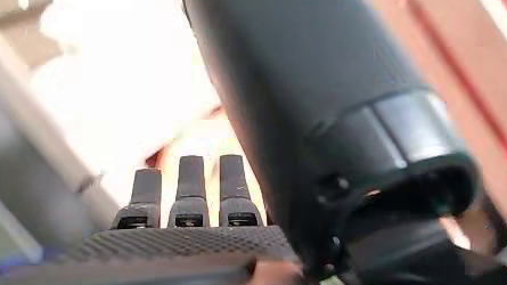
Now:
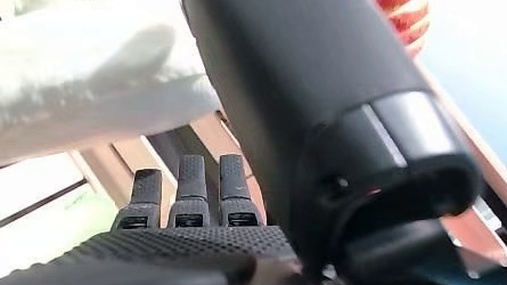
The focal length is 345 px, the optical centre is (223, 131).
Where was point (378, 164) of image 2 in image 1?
on the gripper
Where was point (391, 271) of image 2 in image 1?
on the gripper
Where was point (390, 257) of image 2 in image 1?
on the gripper
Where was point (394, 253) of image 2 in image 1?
on the gripper
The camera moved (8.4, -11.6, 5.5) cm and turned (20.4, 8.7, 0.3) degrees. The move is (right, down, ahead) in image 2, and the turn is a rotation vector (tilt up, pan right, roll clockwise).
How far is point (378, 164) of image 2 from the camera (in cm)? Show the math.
In image 1: it moves with the camera, so can't triangulate
Depth by eye ~ 5.0 cm
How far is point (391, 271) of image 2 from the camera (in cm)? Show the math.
In image 1: it moves with the camera, so can't triangulate
Depth by eye ~ 5.5 cm
